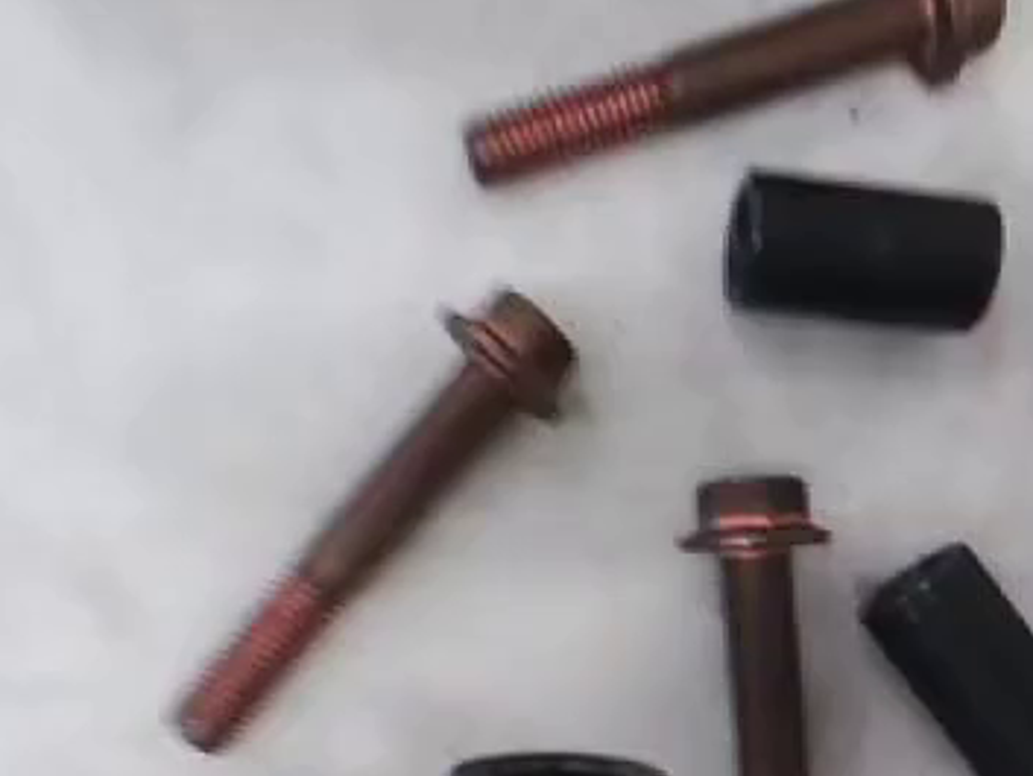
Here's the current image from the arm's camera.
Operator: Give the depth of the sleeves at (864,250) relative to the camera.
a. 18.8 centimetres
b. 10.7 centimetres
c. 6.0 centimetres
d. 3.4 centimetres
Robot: a
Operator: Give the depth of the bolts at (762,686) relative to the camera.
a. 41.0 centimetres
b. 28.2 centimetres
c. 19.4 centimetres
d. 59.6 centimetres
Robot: c
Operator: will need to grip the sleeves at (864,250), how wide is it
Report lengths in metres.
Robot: 0.017 metres
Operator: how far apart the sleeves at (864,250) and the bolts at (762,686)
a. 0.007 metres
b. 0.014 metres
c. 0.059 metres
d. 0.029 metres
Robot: c
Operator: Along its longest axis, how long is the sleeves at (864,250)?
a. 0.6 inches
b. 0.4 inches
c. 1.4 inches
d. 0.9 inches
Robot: c
